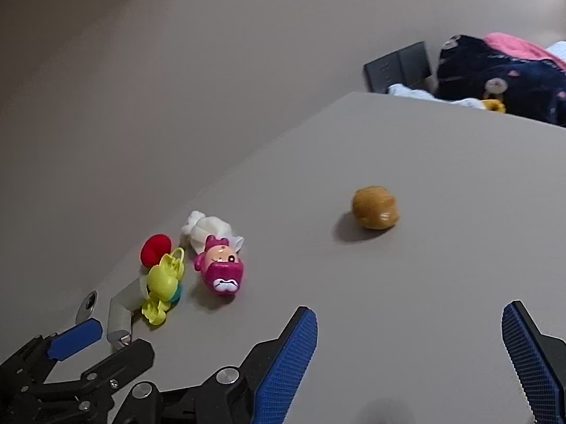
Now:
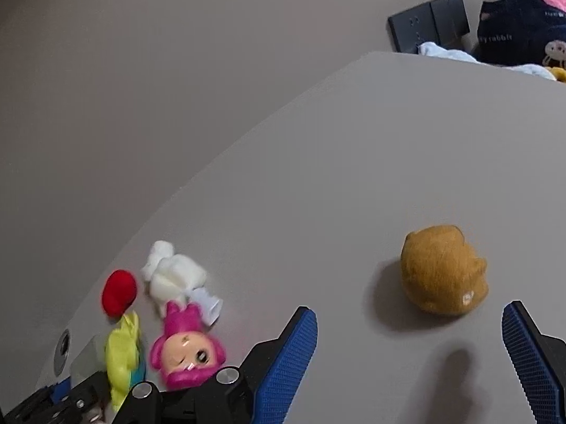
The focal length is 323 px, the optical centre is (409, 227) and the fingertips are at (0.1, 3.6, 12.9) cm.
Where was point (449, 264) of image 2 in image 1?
[373, 196]
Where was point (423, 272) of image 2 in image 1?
[360, 202]
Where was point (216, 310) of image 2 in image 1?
[239, 243]
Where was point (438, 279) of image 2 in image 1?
[367, 204]
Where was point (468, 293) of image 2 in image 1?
[385, 213]
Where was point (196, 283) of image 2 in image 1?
[225, 232]
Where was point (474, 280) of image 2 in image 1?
[387, 205]
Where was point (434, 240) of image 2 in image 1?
[368, 189]
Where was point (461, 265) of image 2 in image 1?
[379, 196]
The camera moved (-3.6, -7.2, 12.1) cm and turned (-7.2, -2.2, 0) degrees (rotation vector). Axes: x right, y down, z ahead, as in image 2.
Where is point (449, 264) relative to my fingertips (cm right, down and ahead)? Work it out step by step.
In image 1: (373, 196)
Lens distortion: small
Without the rotation = (373, 196) rotated by (7.2, 2.2, 0) degrees = (385, 154)
Parallax in y = 154 - 264 = -110 px
Pixels from centre = 154 - 227 = -73 px
Depth = (focal length · move down - pixels from centre · move ahead) / parallax = (323 · (-7.2) - (-73) · 12.1) / (-110) = (-2325.6 - (-883.3)) / (-110) = -1442.3 / (-110) = 13.1 cm
Right of the camera = (x - centre x) · depth / focal length = (449 - 409) · 13.1 / 323 = 1.6 cm
Down from the camera = (y - centre y) · depth / focal length = (264 - 227) · 13.1 / 323 = 1.5 cm
Offset = (right, down, depth) - fingertips = (1.6, 1.5, 13.1) - (0.1, 3.6, 12.9) = (1.5, -2.1, 0.2) cm
Is that point where the fingertips would close? no
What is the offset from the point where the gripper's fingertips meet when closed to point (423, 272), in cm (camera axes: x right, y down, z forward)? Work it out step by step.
In image 1: (360, 202)
Lens distortion: small
Without the rotation = (360, 202) rotated by (7.2, 2.2, 0) degrees = (372, 161)
Parallax in y = 161 - 272 = -111 px
Pixels from centre = 161 - 227 = -66 px
Depth = (focal length · move down - pixels from centre · move ahead) / parallax = (323 · (-7.2) - (-66) · 12.1) / (-111) = (-2325.6 - (-798.6)) / (-111) = -1527 / (-111) = 13.8 cm
Right of the camera = (x - centre x) · depth / focal length = (423 - 409) · 13.8 / 323 = 0.6 cm
Down from the camera = (y - centre y) · depth / focal length = (272 - 227) · 13.8 / 323 = 1.9 cm
Offset = (right, down, depth) - fingertips = (0.6, 1.9, 13.8) - (0.1, 3.6, 12.9) = (0.5, -1.7, 0.9) cm
Is that point where the fingertips would close? maybe
